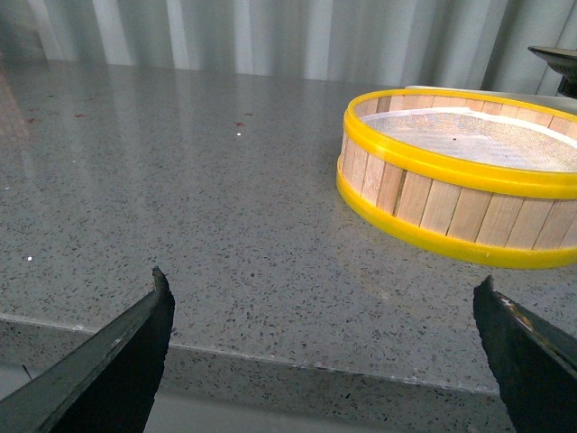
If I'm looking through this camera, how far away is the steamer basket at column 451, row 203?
226 mm
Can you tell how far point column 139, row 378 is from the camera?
80 mm
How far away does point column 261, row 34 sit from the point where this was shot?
724 mm
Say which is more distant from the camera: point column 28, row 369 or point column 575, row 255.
Point column 575, row 255
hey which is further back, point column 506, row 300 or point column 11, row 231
Point column 11, row 231
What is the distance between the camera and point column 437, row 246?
241 mm
